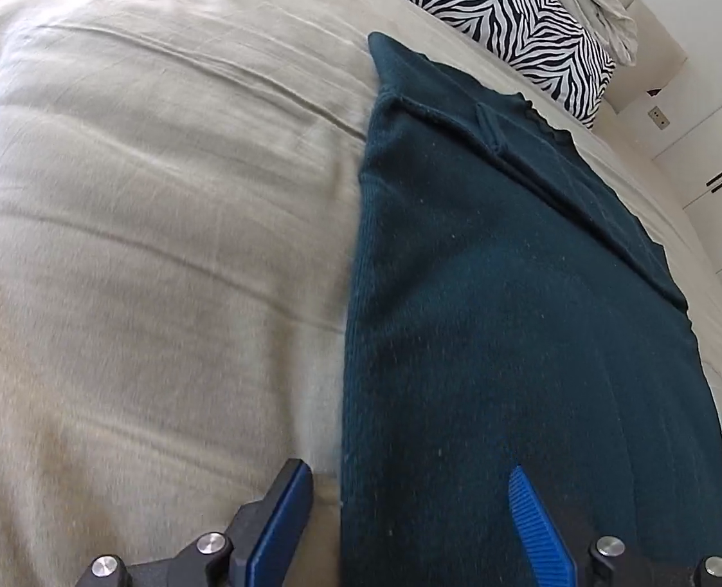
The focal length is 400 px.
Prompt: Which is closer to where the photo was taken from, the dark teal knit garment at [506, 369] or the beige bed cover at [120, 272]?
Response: The beige bed cover

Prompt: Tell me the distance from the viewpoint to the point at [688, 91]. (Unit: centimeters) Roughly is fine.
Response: 155cm

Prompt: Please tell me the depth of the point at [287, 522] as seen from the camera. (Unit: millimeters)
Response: 85mm

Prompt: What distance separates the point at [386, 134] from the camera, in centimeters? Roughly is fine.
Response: 23cm

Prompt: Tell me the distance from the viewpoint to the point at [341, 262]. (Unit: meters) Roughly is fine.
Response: 0.17m

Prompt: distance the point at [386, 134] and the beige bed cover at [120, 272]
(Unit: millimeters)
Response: 175mm

